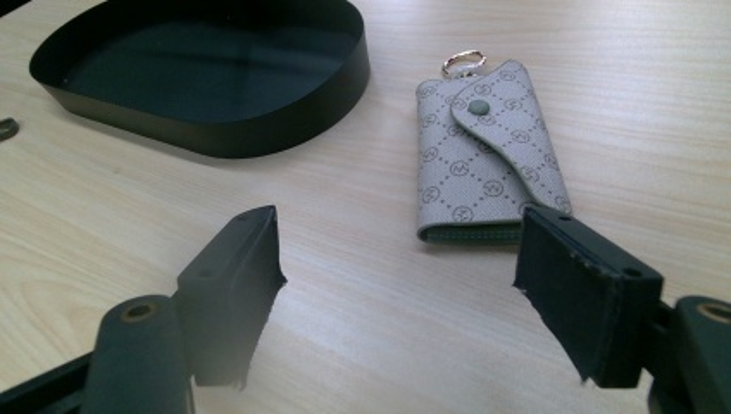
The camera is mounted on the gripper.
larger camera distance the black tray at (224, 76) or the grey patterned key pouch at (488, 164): black tray
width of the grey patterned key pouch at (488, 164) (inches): 2.4
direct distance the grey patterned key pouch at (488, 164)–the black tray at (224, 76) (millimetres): 219
